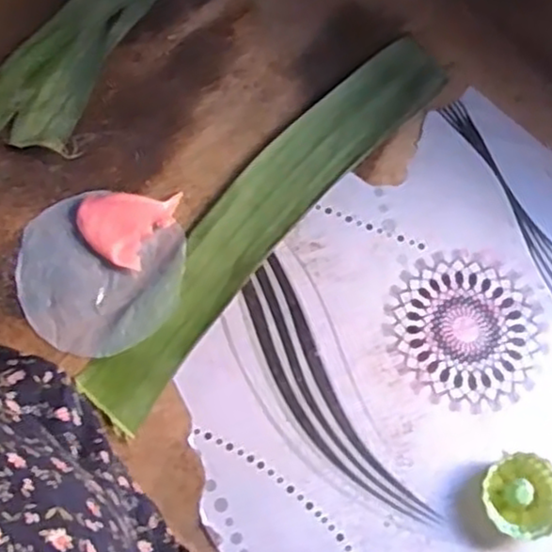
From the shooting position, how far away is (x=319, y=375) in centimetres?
57.9

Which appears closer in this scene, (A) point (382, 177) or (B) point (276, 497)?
(B) point (276, 497)

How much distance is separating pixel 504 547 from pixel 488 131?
0.350m

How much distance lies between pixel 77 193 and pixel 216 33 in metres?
0.200

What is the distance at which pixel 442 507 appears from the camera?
547mm

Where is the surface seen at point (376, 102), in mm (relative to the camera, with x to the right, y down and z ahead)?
(91, -158, 640)

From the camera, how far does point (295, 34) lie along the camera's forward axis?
66.5 centimetres

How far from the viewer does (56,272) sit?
1.974 feet

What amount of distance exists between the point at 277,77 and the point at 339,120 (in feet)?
0.234

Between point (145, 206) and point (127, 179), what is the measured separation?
0.034 meters

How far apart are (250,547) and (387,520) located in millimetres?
105

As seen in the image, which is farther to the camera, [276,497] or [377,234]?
[377,234]

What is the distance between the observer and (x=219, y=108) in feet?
2.119

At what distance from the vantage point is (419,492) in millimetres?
550

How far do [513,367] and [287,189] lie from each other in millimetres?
240

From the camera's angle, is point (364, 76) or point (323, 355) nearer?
point (323, 355)

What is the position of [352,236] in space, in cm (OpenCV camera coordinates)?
(6.5, -3.4, 60.9)

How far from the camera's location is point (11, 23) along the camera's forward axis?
65.1 centimetres

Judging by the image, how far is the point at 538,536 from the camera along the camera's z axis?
1.731 feet

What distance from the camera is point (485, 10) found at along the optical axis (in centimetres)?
63.2

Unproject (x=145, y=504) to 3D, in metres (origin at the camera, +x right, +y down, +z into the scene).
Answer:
(-0.084, 0.146, 0.465)
